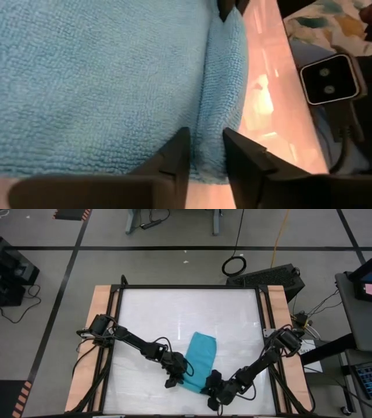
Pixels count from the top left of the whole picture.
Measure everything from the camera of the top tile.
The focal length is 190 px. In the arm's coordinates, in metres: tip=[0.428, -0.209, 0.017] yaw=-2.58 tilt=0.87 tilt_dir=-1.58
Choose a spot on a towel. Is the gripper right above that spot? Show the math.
Towel: at (104, 81)
Spot straight below the gripper: (205, 139)
Offset right in the picture: about -0.057 m
Offset up in the picture: about 0.024 m
Picture right, in the arm's axes = (cos(yaw), sin(yaw)) = (cos(-2.58), sin(-2.58)) = (-0.846, -0.533)
Picture up, in the arm's axes = (-sin(yaw), cos(yaw)) = (0.533, -0.846)
Move = offset right * picture right + offset up * picture up = -0.057 * (-0.846, -0.533) + 0.024 * (0.533, -0.846) = (0.061, 0.010) m
Target = tip + move = (0.428, -0.209) + (0.061, 0.010) = (0.489, -0.199) m
Length of the move = sqrt(0.061^2 + 0.010^2) = 0.062 m
Lined up (within 0.02 m)? 0.062 >= 0.02, so no
